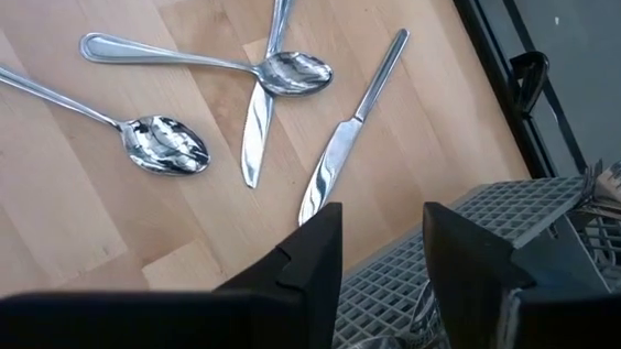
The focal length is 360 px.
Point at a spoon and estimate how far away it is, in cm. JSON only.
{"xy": [292, 74], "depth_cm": 28.6}
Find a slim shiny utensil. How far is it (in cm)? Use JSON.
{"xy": [331, 162], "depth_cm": 31.4}
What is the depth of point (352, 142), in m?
0.324
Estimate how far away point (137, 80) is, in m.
0.261
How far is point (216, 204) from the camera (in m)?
0.274
